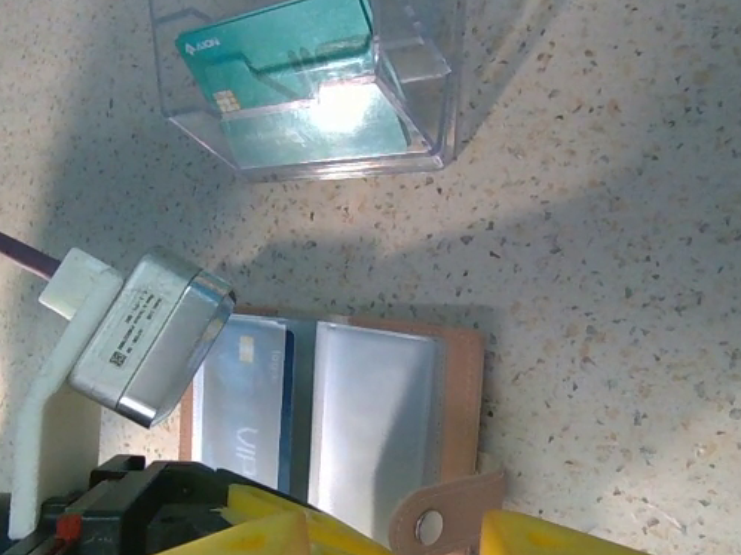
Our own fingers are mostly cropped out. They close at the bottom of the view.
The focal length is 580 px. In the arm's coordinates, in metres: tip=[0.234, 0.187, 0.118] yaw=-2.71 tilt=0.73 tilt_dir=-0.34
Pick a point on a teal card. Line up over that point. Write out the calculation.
Teal card: pixel (288, 39)
Where the gripper would land: (579, 439)
Error right in the picture: about -0.080 m
Error up in the picture: about 0.134 m
Picture right, in the arm's axes = (cos(yaw), sin(yaw)) = (cos(-2.71), sin(-2.71)) = (-0.908, -0.418)
Picture up, in the arm's axes = (-sin(yaw), cos(yaw)) = (0.418, -0.908)
Move = error right * picture right + error up * picture up = -0.080 * (-0.908, -0.418) + 0.134 * (0.418, -0.908) = (0.129, -0.088) m
Target = tip + move = (0.234, 0.187) + (0.129, -0.088) = (0.363, 0.099) m
Distance to move = sqrt(0.129^2 + (-0.088)^2) = 0.156 m
Lined up already (within 0.02 m)? 0.156 >= 0.02, so no
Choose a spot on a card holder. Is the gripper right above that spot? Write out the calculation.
Card holder: pixel (374, 410)
Where the gripper would land: (579, 439)
Error right in the picture: about -0.068 m
Error up in the picture: about 0.007 m
Picture right, in the arm's axes = (cos(yaw), sin(yaw)) = (cos(-2.71), sin(-2.71)) = (-0.908, -0.418)
Picture up, in the arm's axes = (-sin(yaw), cos(yaw)) = (0.418, -0.908)
Move = error right * picture right + error up * picture up = -0.068 * (-0.908, -0.418) + 0.007 * (0.418, -0.908) = (0.065, 0.022) m
Target = tip + move = (0.234, 0.187) + (0.065, 0.022) = (0.299, 0.209) m
Distance to move = sqrt(0.065^2 + 0.022^2) = 0.069 m
Lined up (within 0.02 m)? 0.069 >= 0.02, so no
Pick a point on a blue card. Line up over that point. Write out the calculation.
Blue card: pixel (253, 395)
Where the gripper would land: (579, 439)
Error right in the picture: about -0.130 m
Error up in the picture: about 0.009 m
Picture right, in the arm's axes = (cos(yaw), sin(yaw)) = (cos(-2.71), sin(-2.71)) = (-0.908, -0.418)
Picture up, in the arm's axes = (-sin(yaw), cos(yaw)) = (0.418, -0.908)
Move = error right * picture right + error up * picture up = -0.130 * (-0.908, -0.418) + 0.009 * (0.418, -0.908) = (0.122, 0.046) m
Target = tip + move = (0.234, 0.187) + (0.122, 0.046) = (0.356, 0.233) m
Distance to move = sqrt(0.122^2 + 0.046^2) = 0.130 m
Lined up already (within 0.02 m)? 0.130 >= 0.02, so no
